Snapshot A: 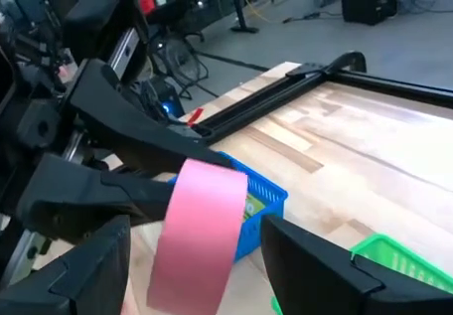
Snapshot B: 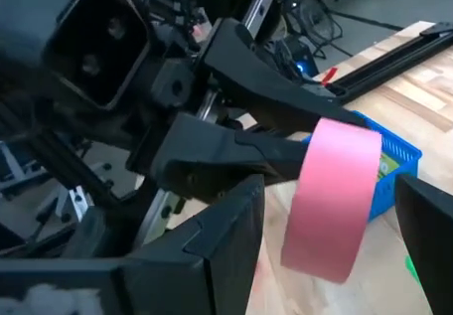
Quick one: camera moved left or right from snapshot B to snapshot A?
right

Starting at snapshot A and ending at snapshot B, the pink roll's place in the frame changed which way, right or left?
right

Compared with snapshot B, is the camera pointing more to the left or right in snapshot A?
right

